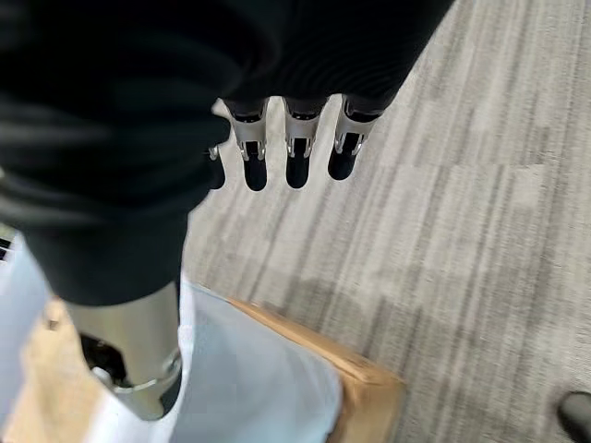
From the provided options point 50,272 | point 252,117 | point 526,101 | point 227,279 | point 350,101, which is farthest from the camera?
point 227,279

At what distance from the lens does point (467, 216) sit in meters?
0.558

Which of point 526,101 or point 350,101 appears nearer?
point 350,101

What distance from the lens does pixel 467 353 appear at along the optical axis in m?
0.493

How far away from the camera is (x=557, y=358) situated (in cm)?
43.4

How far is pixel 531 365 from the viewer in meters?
0.448

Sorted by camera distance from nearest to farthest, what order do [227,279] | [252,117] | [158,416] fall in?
1. [158,416]
2. [252,117]
3. [227,279]

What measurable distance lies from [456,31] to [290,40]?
880mm

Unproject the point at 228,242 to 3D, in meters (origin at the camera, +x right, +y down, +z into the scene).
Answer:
(-0.173, 0.022, 0.951)

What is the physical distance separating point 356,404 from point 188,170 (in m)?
0.414

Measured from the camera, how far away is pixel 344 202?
726mm

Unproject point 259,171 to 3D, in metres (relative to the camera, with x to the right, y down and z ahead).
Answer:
(-0.014, -0.041, 0.184)

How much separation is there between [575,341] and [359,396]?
0.342 m

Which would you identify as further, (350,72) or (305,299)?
(305,299)

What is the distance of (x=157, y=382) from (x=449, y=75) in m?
0.835

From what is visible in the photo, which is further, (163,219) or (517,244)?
(517,244)

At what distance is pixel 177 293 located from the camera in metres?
0.073

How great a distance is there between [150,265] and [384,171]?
0.700 m

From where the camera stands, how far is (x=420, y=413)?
0.502 metres

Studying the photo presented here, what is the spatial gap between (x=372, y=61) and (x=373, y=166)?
2.227ft

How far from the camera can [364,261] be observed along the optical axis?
2.115ft

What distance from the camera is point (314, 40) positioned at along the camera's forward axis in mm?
64

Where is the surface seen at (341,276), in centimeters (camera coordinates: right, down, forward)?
(13.7, 9.4, 66.8)
